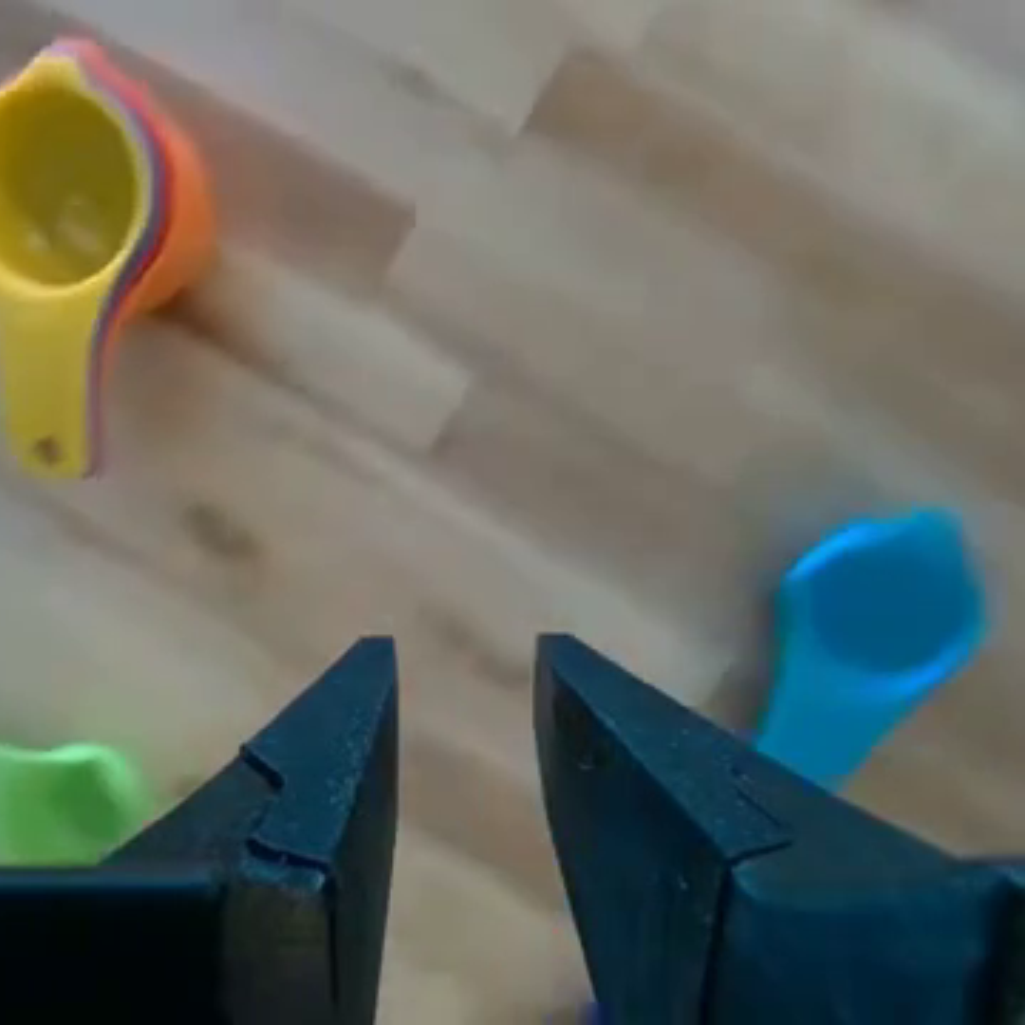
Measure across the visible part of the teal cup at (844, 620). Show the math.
Real size ≈ 6.5 cm
Opposite edges: (792, 567), (921, 699)
Size in the image = √((921 − 792)² + (699 − 567)²) = 185 px
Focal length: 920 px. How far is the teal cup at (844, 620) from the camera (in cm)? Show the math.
Distance = focal length × real size / size in the image = 920 × 6.5 / 185 = 32.3 cm
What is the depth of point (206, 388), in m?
0.377
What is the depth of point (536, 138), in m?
0.344
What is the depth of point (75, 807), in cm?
38.3
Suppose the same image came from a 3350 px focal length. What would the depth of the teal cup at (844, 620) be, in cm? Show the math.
Distance = focal length × real size / size in the image = 3350 × 6.5 / 185 = 117.7 cm
